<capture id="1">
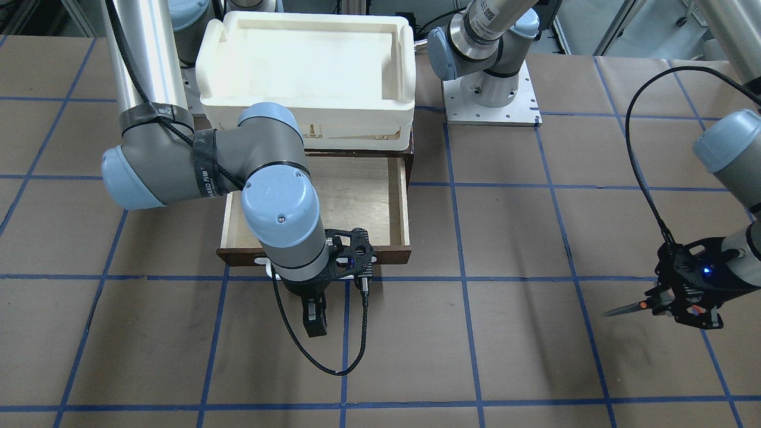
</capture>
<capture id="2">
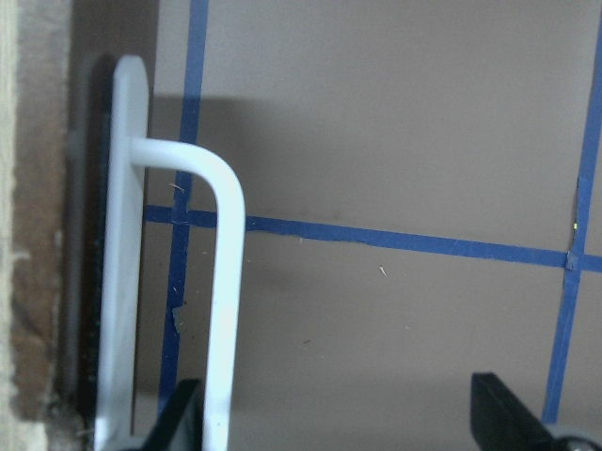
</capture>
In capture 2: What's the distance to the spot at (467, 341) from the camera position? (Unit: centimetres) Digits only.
27.0
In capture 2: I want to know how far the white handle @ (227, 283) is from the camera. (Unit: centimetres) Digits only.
15.6
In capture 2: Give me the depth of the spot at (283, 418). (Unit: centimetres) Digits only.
27.1
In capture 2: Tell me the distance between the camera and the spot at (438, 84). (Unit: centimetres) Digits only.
25.7
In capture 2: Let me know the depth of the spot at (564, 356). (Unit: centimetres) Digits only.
27.2
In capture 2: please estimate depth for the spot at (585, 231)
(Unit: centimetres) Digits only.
26.6
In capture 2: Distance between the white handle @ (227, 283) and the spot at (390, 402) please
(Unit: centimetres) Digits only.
16.8
